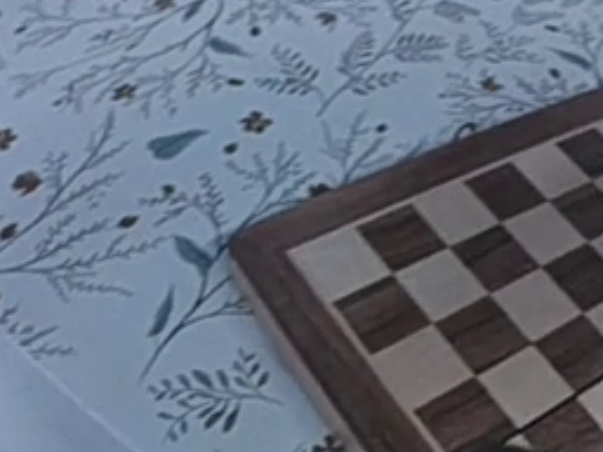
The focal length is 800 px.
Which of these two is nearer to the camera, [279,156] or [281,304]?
[281,304]

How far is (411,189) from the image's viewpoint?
0.38 m

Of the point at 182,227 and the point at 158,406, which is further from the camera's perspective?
the point at 182,227

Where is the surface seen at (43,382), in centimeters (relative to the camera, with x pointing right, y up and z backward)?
(-10.5, -5.9, -30.8)

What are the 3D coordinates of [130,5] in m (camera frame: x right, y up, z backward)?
(-0.114, 0.143, -0.509)

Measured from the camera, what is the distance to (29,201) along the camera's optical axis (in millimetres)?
400

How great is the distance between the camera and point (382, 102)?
1.487 feet

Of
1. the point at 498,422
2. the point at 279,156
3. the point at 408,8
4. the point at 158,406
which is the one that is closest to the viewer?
the point at 498,422

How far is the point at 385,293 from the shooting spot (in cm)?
33.7

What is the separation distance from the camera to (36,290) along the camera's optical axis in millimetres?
365

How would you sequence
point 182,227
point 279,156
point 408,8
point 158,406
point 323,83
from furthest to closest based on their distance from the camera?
point 408,8, point 323,83, point 279,156, point 182,227, point 158,406

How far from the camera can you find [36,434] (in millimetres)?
316

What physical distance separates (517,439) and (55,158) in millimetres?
276

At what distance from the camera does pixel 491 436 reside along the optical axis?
0.964 feet

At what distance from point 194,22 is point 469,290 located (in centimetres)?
26.4

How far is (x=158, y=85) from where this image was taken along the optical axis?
0.46 meters

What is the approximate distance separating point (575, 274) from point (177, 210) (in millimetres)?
193

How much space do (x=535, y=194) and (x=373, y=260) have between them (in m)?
0.09

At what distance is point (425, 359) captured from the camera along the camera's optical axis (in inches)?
12.47

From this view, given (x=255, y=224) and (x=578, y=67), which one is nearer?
(x=255, y=224)

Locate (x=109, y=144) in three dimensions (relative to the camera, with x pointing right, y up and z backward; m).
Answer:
(-0.104, 0.044, -0.425)

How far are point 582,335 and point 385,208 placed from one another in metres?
0.11

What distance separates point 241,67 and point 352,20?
84 mm
